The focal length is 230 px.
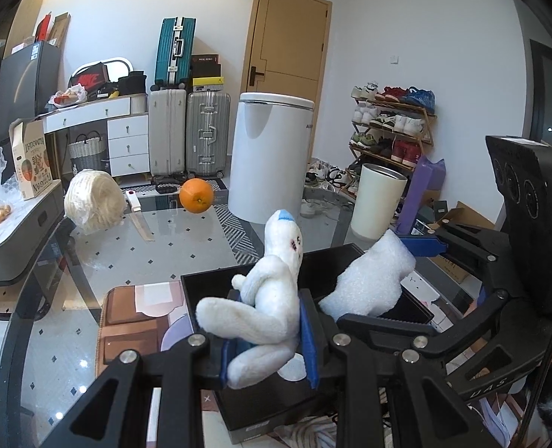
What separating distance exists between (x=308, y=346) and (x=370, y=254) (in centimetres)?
9.2

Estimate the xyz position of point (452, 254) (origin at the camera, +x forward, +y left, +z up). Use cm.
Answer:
(14.1, -13.9, -2.2)

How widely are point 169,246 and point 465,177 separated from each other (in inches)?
66.19

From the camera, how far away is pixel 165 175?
173.0 cm

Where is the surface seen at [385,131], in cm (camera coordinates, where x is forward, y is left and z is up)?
(148.6, -81.4, 69.7)

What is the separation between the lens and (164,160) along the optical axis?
5.450 ft

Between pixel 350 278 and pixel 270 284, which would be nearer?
pixel 270 284

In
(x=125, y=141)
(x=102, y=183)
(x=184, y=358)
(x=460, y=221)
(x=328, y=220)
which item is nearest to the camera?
(x=184, y=358)

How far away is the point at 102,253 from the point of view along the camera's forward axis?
27.1 cm

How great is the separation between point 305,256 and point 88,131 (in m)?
2.141

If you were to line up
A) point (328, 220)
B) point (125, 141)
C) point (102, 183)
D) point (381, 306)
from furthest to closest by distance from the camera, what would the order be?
point (125, 141) > point (328, 220) > point (102, 183) > point (381, 306)

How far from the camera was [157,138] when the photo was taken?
1544mm

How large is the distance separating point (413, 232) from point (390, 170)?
115.7 cm

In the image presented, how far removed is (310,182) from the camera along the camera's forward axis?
1.848 m

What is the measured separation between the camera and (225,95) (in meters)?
1.598

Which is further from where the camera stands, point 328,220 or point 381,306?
point 328,220

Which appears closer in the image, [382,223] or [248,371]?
[248,371]

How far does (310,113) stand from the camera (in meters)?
0.353

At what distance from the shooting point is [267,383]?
0.156m

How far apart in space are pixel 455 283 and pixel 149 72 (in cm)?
222.3

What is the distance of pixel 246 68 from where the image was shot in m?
1.923

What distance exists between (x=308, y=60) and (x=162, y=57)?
5.187ft

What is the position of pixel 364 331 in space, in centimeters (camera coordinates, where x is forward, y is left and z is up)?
(10.7, -4.7, -5.6)
